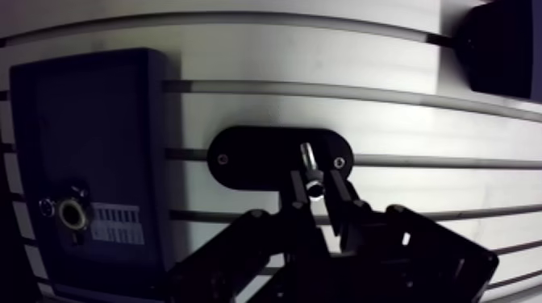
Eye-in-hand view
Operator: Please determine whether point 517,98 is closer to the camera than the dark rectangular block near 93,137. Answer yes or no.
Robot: yes
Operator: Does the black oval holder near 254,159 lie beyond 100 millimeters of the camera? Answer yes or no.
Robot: yes
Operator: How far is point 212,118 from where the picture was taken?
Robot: 220 millimeters
